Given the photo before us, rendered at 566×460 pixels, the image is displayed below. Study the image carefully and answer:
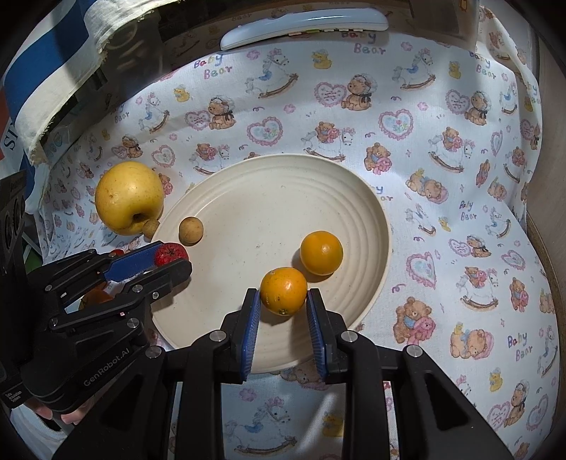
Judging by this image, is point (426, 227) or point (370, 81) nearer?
point (370, 81)

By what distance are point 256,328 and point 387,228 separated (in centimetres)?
10.2

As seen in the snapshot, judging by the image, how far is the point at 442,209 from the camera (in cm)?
18.4

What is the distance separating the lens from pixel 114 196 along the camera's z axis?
16.8cm

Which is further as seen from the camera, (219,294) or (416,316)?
(219,294)

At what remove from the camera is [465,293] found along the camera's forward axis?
4.83 inches

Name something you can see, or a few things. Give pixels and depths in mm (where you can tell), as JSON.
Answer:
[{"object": "small orange fruit", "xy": [283, 290], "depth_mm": 113}, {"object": "white remote", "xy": [304, 25]}, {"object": "big yellow apple", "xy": [129, 196], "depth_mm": 176}, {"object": "small red fruit", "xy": [171, 253], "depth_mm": 149}, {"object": "cream plate", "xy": [268, 184], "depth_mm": 211}, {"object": "tan round fruit", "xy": [191, 230], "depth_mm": 180}]

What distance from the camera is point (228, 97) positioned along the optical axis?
166mm

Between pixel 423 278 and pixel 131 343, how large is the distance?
7.20 inches

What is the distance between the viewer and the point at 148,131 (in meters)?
0.19

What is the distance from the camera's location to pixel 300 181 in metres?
0.20

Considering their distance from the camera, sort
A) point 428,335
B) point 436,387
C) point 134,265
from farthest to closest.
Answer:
1. point 134,265
2. point 428,335
3. point 436,387

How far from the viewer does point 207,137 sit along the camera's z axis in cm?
20.4

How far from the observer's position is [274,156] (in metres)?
0.21

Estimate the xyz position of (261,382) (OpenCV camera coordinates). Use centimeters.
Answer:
(-1.3, 9.1, 11.5)

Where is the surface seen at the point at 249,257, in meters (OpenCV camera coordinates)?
(-0.026, 0.015, 0.168)

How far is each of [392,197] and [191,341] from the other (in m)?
0.20

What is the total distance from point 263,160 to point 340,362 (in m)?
0.20
